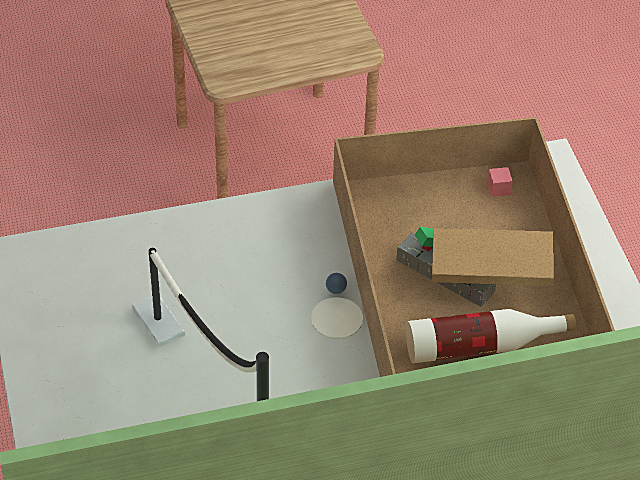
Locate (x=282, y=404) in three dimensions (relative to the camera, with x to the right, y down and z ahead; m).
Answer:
(-0.050, 0.219, 2.230)

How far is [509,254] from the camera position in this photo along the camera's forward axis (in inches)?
119.94

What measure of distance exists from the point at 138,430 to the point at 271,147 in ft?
7.372

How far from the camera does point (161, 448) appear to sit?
2.221m

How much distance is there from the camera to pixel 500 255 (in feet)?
9.994

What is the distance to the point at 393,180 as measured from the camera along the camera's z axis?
10.837 ft

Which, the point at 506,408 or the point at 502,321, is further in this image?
the point at 502,321

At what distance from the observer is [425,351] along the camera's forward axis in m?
2.954

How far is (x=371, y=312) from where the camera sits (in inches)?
118.04

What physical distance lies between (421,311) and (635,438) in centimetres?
65.8

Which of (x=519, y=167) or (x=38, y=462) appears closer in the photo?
(x=38, y=462)

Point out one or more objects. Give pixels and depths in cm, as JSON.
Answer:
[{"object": "box", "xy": [492, 257], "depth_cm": 304.4}, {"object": "ball", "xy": [336, 283], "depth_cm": 308.1}]

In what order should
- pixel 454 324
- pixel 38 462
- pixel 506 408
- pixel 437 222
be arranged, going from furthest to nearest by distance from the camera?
1. pixel 437 222
2. pixel 454 324
3. pixel 506 408
4. pixel 38 462

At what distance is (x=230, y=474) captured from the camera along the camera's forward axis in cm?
230.8

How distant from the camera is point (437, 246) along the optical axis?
3.065 m

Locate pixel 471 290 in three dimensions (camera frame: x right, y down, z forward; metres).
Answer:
(0.278, 0.093, 3.077)

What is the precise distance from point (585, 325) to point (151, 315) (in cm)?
79.2

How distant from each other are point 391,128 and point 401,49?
31.5cm
